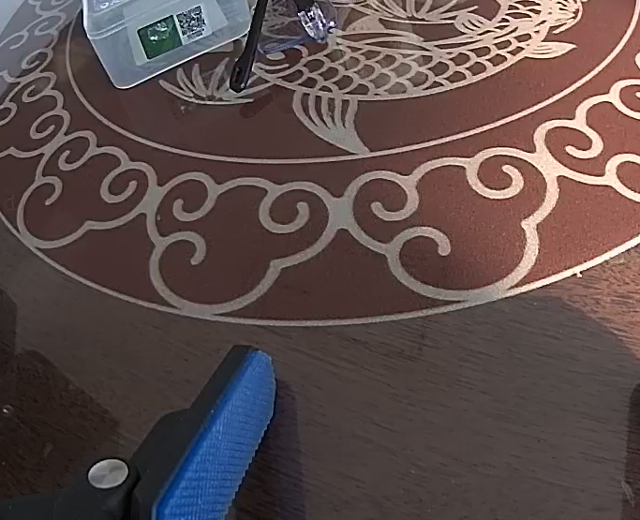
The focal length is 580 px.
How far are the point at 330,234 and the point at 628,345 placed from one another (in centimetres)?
8.1

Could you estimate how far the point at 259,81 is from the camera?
19.6 cm

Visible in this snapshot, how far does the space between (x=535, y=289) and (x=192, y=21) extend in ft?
0.50

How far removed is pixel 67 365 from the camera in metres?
0.15

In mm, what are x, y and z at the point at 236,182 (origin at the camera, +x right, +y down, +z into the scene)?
(-25, -23, 172)

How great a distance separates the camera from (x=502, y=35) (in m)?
0.19

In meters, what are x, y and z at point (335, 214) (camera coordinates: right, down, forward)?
(0.004, -0.012, 0.158)

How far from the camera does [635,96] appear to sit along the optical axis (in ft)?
0.52

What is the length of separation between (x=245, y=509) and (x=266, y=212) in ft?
0.26

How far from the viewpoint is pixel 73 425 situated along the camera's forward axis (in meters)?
0.14

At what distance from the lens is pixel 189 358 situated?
0.471 ft

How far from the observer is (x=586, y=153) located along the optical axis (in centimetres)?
15.2

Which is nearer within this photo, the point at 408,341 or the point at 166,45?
the point at 408,341

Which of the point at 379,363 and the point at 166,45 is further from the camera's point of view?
the point at 166,45

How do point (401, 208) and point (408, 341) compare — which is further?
point (401, 208)

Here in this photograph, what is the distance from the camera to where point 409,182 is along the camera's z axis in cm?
15.9

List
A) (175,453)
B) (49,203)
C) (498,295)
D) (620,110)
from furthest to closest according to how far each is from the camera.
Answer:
(49,203) > (620,110) > (498,295) > (175,453)

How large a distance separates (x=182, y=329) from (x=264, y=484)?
46mm

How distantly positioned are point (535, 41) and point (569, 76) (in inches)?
0.85

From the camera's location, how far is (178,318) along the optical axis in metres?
0.15

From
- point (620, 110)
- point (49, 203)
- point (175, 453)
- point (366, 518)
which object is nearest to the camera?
point (175, 453)

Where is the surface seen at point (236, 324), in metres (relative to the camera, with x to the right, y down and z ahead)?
(-0.021, 0.016, 0.146)

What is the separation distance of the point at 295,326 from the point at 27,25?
9.47 inches
